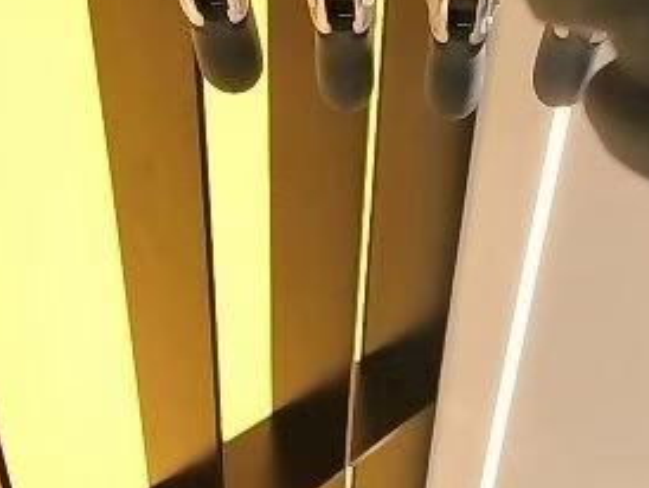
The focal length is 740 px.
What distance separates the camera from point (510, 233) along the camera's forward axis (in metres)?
0.978

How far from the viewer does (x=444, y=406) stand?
114.6 centimetres

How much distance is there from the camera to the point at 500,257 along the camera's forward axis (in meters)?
0.998

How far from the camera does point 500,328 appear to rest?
103.4 centimetres

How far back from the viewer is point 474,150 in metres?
0.978

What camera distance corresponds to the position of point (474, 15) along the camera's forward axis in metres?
0.166
